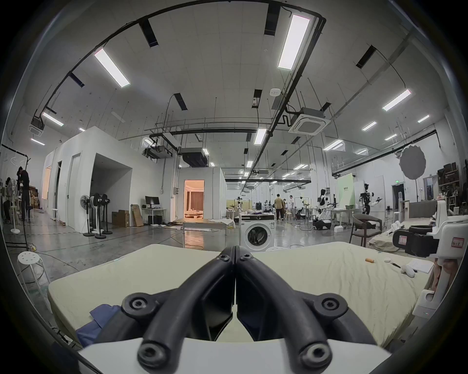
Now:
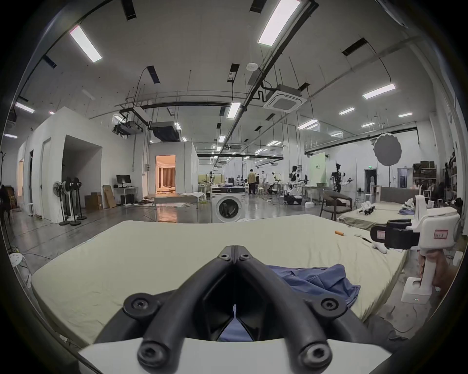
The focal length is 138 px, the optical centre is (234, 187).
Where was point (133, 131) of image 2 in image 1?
[162, 155]
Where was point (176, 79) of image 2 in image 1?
[202, 106]
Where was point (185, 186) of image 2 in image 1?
[212, 211]
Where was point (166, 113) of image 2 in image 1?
[195, 139]
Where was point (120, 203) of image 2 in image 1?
[147, 222]
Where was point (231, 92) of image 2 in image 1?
[257, 118]
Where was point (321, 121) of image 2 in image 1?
[345, 140]
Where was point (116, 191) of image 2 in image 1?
[144, 212]
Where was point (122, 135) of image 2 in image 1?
[152, 159]
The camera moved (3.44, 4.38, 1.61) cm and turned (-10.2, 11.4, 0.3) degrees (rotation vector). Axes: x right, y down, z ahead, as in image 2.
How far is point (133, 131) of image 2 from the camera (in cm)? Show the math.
Match in image 1: (162, 155)
Lens distortion: too large to triangulate
Depth ≈ 500.3 cm
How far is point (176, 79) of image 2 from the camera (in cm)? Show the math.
Match in image 1: (202, 106)
Lens distortion: too large to triangulate
Depth ≈ 437.5 cm
